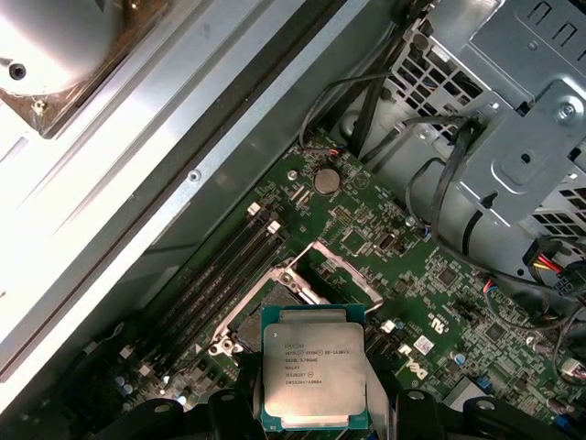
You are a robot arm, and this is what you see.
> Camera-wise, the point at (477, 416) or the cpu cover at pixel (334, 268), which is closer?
the point at (477, 416)
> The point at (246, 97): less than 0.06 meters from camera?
no
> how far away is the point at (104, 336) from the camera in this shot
26.4 centimeters
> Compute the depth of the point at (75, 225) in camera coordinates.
30.8 centimeters
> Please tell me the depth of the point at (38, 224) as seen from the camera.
30.9 centimeters
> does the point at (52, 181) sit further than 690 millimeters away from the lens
no
